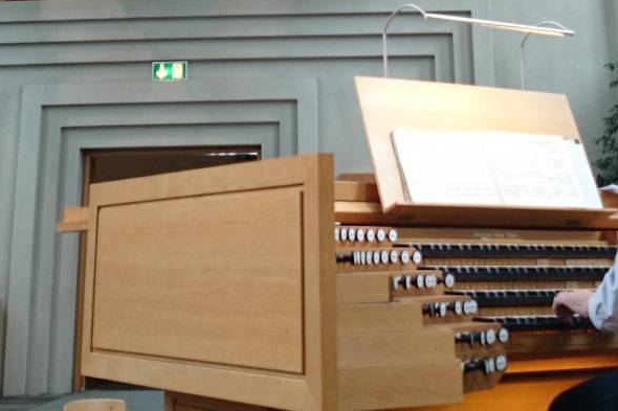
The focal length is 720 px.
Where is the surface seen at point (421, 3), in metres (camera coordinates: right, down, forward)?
(1.03, -1.85, 6.58)

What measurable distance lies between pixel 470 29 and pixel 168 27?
2760mm

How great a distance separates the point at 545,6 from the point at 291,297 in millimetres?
6144

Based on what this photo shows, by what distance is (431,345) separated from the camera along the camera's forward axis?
1.31 m

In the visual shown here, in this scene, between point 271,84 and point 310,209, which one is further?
point 271,84

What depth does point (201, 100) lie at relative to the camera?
6.64m

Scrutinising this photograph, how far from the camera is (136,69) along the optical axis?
676cm

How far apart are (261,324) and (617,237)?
63.9 inches

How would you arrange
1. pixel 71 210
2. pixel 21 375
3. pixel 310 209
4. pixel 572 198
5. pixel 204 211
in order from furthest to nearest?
pixel 21 375 > pixel 71 210 > pixel 572 198 > pixel 204 211 > pixel 310 209

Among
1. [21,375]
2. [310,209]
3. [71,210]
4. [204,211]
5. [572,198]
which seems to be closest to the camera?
[310,209]

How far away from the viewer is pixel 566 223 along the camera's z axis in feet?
7.71

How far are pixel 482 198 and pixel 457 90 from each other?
585 mm

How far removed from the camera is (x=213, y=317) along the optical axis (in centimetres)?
144

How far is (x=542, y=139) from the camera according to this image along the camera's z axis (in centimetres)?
249

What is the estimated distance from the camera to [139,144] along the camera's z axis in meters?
6.74

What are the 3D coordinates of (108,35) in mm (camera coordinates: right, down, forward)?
(-1830, -1562, 6773)

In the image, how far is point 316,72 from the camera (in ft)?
21.8

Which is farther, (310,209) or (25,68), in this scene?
(25,68)

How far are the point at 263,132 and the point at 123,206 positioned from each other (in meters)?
4.87

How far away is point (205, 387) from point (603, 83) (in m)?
5.93

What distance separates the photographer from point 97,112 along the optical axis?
677 centimetres

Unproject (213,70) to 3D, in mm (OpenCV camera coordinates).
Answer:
(-873, -1238, 6712)

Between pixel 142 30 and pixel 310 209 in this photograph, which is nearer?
pixel 310 209
